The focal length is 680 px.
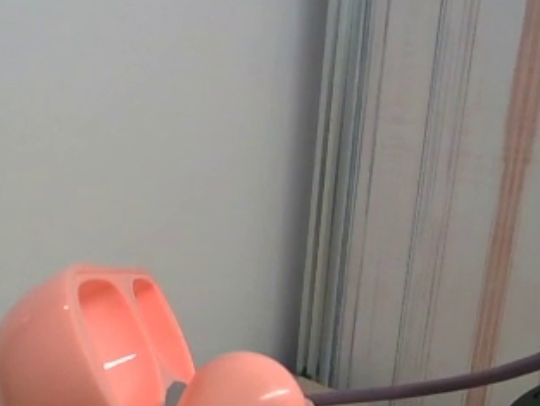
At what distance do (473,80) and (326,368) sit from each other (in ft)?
1.497

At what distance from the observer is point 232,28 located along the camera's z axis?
0.875m

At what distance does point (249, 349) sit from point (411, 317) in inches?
9.93

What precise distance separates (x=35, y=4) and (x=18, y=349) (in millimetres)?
675

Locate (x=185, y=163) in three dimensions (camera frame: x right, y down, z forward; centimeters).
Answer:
(-10.7, -4.8, 85.3)

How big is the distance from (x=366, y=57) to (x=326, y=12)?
0.361 feet

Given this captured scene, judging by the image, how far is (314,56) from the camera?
1.007m

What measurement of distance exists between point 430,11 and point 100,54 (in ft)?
1.362

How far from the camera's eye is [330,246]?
98.7 centimetres

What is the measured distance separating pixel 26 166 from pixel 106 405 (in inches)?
26.55

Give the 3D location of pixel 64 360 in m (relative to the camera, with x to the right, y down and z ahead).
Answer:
(-0.019, 0.014, 0.060)

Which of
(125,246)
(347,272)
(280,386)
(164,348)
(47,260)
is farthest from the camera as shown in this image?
(347,272)

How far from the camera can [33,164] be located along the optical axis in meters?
0.694

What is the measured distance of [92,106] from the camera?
73.6 cm

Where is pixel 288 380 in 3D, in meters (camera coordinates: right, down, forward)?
(0.002, 0.019, 0.070)

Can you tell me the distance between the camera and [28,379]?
61mm

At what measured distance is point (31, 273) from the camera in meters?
0.713

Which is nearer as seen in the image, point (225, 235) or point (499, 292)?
point (499, 292)

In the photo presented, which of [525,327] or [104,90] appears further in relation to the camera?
[525,327]

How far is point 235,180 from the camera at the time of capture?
92.8cm

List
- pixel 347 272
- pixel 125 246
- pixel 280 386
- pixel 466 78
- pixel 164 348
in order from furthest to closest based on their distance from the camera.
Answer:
pixel 347 272 → pixel 466 78 → pixel 125 246 → pixel 164 348 → pixel 280 386

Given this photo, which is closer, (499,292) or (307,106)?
(499,292)

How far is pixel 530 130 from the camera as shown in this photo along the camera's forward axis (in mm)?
808
